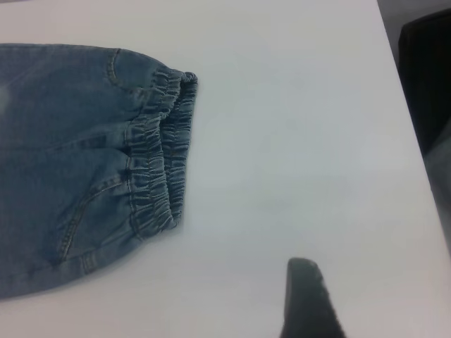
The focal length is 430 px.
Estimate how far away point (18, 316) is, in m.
0.425
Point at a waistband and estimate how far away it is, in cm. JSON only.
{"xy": [158, 161], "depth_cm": 48.2}
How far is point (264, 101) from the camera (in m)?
0.537
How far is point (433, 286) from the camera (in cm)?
40.5
